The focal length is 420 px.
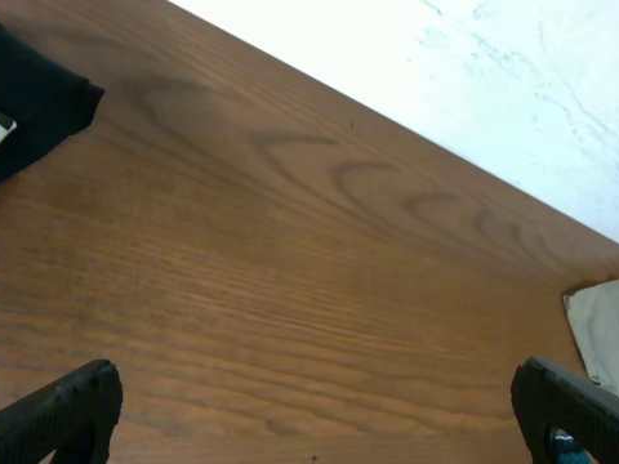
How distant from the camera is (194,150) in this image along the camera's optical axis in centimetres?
35.4

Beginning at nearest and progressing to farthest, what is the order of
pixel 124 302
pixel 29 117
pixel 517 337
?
1. pixel 29 117
2. pixel 124 302
3. pixel 517 337

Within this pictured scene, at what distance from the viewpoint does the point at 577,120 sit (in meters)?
0.49

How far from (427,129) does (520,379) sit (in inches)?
18.85

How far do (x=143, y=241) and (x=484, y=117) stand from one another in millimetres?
410

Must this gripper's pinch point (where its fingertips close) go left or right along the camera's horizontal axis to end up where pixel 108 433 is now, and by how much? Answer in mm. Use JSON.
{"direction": "left", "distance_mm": 45}

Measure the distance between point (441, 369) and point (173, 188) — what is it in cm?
33.7

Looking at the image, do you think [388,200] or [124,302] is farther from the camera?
[388,200]

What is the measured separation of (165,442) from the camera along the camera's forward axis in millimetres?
287

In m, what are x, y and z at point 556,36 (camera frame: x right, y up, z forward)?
(0.230, 0.182, 0.381)

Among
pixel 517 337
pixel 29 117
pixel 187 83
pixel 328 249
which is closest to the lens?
pixel 29 117

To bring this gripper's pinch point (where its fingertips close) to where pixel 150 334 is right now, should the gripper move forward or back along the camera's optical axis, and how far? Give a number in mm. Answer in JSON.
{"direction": "forward", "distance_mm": 204}

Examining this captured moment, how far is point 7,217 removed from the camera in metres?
0.27

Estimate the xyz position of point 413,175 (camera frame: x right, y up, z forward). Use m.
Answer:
(0.128, 0.069, 0.514)

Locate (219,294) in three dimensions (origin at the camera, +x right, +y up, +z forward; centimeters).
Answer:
(-7.1, -5.0, 33.6)

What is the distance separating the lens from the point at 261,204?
0.38m

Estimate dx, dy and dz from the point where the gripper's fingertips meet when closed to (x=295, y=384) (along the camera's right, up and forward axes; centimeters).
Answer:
(-1.3, -9.5, 25.8)

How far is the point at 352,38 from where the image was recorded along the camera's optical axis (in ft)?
1.32

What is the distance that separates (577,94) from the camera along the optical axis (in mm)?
450

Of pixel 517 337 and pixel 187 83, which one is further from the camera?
pixel 517 337

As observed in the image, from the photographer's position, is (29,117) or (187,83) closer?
(29,117)

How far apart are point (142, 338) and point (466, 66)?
1.284 ft

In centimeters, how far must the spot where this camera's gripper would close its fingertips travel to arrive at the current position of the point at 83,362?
23.5

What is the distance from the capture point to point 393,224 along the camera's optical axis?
0.47 metres

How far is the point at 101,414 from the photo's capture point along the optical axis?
8.8cm

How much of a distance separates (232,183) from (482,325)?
0.36 m

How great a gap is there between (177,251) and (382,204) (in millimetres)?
238
